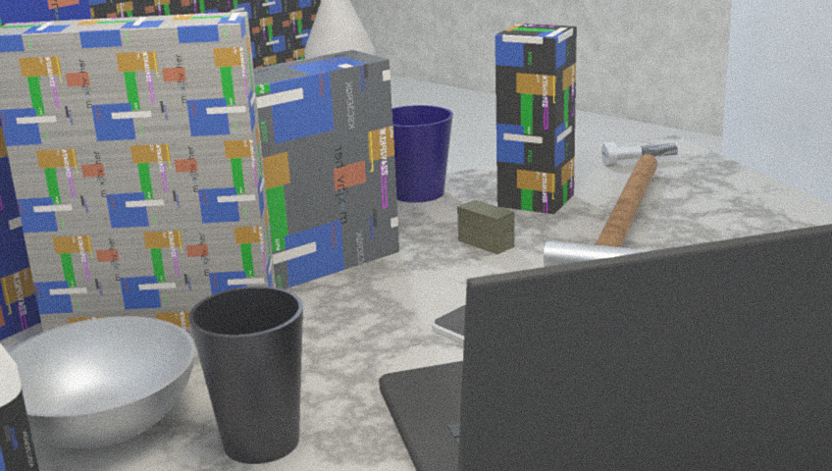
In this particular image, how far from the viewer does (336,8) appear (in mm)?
1119

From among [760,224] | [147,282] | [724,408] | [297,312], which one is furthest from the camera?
[760,224]

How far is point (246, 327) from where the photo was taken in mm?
770

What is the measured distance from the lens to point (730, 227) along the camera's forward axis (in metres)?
1.11

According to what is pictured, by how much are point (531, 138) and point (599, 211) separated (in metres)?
0.12

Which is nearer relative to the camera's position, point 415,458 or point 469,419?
point 469,419

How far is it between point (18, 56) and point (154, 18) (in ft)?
0.36

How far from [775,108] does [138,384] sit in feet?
2.98

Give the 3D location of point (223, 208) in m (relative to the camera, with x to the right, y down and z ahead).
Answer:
(-0.160, -0.022, 0.864)

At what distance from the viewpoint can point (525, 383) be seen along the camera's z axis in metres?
0.57

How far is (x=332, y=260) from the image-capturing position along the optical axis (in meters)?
1.04

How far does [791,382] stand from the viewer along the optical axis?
62.5 centimetres

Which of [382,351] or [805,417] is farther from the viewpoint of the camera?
[382,351]

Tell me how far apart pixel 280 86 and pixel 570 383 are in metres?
0.48

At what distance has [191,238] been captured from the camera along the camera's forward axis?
34.36 inches

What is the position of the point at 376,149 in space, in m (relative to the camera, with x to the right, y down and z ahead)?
(-0.039, -0.085, 1.033)

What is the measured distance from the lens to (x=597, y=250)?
1008 mm
